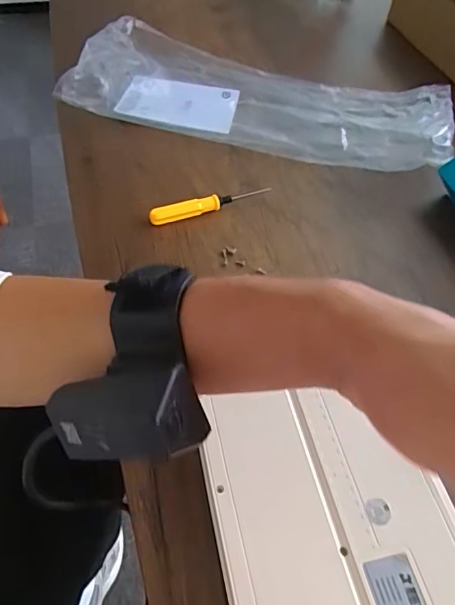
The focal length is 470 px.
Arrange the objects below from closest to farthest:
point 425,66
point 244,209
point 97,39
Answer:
1. point 244,209
2. point 97,39
3. point 425,66

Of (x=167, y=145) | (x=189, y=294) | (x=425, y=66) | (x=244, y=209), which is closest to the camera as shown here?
(x=189, y=294)

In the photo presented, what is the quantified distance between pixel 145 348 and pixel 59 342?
0.151 ft

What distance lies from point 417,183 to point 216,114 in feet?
0.802

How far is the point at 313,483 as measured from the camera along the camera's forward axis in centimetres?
28.1

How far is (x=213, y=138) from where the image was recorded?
53.4 cm

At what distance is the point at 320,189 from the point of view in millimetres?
499

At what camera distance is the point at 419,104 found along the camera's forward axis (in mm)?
565

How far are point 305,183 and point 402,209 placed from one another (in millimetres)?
105

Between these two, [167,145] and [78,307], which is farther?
[167,145]

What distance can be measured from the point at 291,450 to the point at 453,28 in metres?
0.759

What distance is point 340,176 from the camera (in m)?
0.506

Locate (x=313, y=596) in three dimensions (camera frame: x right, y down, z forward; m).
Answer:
(0.045, 0.155, 0.257)

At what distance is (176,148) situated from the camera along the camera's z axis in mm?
520

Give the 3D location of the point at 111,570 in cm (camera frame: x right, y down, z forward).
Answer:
(-21.5, 49.3, 88.3)

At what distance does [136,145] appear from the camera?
1.689 ft

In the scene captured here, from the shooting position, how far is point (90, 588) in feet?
2.513

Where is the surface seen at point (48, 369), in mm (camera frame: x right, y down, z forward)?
(-88, 33, 230)

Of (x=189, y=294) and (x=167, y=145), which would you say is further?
(x=167, y=145)

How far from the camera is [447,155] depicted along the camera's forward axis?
492 mm

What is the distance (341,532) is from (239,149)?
0.400 meters

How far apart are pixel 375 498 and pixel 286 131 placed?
0.415m
